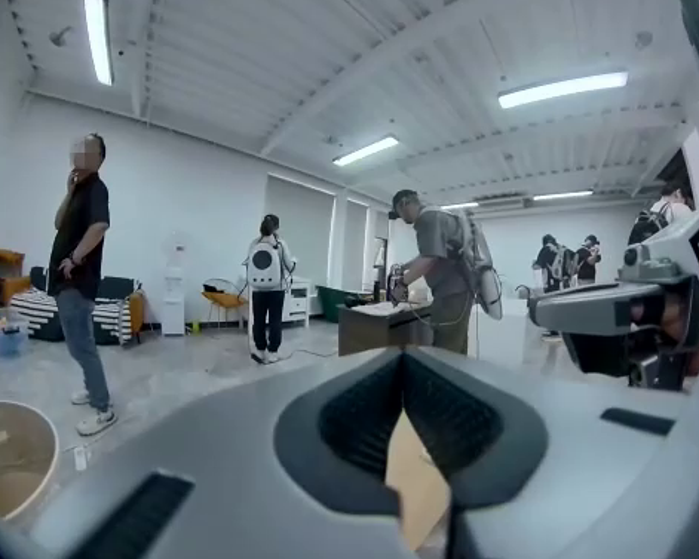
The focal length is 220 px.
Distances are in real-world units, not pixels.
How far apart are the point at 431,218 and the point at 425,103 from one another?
1.65 metres

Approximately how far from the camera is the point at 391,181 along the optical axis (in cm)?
406.8

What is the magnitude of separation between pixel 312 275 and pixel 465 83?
3.62m

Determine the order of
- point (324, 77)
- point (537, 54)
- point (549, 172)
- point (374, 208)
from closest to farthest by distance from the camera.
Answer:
point (537, 54), point (324, 77), point (549, 172), point (374, 208)

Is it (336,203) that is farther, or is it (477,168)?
(336,203)

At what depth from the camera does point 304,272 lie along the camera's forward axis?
399.5 cm

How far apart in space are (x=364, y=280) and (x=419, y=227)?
376.3 cm

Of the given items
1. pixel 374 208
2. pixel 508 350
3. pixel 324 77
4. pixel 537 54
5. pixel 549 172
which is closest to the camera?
pixel 537 54

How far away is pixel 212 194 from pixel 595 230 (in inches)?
253.74

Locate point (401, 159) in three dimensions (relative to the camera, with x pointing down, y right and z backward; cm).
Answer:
(-192.5, 78.4, -316.5)

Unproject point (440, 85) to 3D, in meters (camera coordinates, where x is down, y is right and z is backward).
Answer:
(-1.828, 0.782, -1.492)

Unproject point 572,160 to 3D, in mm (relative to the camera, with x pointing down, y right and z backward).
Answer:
(-1724, 3349, -2025)

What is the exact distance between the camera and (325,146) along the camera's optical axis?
9.817 ft

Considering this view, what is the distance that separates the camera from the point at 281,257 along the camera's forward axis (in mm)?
2192

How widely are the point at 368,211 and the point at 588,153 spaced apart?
427.1cm

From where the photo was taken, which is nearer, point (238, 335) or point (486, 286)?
point (486, 286)

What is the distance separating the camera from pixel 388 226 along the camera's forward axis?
5145 millimetres

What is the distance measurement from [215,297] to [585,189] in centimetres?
635.1

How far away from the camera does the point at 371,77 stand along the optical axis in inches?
61.73

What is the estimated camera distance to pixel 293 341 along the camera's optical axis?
290.2cm

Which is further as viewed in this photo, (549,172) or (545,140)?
(549,172)

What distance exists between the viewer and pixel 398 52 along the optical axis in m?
1.11

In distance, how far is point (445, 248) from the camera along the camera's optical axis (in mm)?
1177
